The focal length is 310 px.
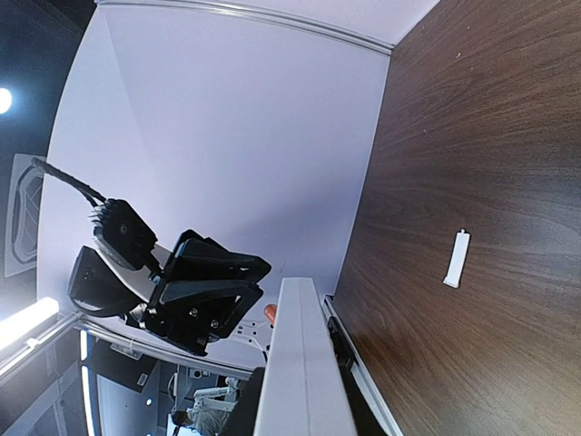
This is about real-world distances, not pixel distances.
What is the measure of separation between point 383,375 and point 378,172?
1.399 ft

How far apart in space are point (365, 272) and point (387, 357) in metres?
0.21

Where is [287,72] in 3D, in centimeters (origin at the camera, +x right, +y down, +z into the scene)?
(-2.0, -38.3, 76.2)

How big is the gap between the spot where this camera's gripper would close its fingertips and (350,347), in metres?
0.52

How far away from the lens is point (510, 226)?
244 millimetres

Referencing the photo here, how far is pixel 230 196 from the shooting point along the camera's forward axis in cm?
77.7

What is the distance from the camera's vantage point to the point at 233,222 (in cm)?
78.4

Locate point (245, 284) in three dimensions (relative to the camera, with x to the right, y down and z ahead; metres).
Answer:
(-0.033, 0.046, 0.202)

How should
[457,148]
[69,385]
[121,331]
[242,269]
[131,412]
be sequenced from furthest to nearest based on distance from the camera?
1. [131,412]
2. [69,385]
3. [121,331]
4. [457,148]
5. [242,269]

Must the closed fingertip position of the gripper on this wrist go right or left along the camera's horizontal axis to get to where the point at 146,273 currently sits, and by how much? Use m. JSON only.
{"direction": "left", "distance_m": 0.122}

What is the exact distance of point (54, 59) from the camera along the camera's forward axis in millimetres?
1637

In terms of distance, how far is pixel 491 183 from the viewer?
0.934ft

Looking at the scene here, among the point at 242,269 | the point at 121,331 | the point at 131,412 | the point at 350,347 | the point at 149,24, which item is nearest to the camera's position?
the point at 242,269

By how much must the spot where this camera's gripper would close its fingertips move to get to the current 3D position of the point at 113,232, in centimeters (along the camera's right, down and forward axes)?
(-12.8, -4.3, 9.7)

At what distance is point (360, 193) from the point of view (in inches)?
29.68

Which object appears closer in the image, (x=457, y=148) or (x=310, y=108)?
(x=457, y=148)

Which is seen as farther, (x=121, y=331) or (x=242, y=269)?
(x=121, y=331)

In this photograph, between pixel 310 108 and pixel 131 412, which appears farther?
pixel 131 412

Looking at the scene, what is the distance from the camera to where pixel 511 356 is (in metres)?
0.20

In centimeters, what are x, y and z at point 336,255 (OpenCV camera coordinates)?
(10.9, 10.5, 80.4)

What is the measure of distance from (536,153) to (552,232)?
7.8 centimetres

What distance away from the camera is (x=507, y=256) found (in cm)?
24.0

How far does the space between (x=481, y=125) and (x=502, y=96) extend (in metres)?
0.05

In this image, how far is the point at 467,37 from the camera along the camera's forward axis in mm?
358

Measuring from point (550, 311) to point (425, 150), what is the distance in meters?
0.34

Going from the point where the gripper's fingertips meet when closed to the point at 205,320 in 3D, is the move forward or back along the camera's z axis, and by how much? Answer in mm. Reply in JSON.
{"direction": "forward", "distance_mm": 137}

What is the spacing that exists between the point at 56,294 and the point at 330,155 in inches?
37.48
